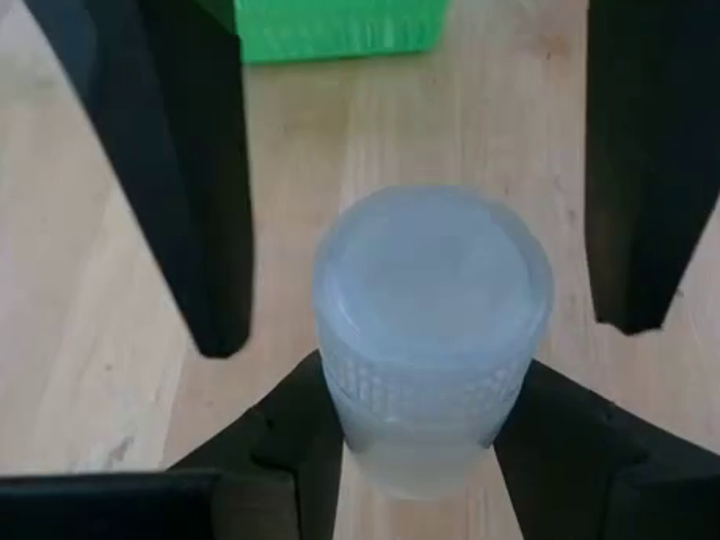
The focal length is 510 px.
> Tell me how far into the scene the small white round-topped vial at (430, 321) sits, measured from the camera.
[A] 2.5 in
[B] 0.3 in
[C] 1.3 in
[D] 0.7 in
A
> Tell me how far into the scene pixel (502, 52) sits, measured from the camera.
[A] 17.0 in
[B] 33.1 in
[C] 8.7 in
C
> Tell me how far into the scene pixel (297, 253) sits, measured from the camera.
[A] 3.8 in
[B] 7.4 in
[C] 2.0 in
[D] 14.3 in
B
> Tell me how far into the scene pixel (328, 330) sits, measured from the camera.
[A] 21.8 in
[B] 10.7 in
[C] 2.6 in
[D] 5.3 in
C
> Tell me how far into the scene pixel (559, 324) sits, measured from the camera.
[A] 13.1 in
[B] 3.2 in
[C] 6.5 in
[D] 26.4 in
C
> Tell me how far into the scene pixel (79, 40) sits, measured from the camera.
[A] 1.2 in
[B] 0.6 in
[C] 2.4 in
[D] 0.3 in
C
